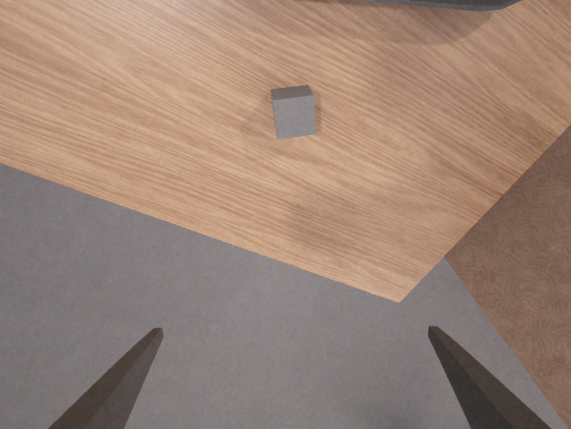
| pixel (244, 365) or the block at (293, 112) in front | the block at (293, 112) |
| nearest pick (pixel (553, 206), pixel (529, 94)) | pixel (529, 94) |
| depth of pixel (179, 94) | 307 mm |
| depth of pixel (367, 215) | 399 mm |
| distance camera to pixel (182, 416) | 2103 mm |
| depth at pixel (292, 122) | 297 mm |
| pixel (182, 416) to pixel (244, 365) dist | 588 mm |
